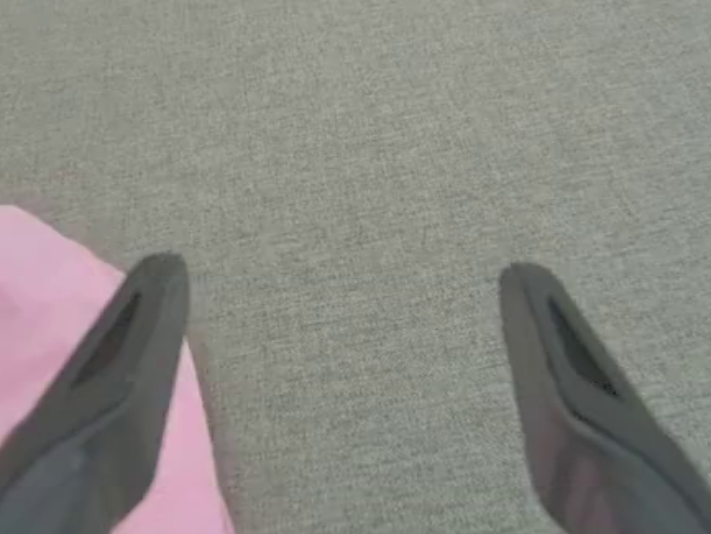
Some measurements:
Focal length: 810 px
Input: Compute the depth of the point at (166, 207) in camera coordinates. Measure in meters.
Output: 0.239 m
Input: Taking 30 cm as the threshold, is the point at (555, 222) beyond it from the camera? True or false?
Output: false
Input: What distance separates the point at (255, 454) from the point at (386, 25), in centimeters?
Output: 16.5 cm
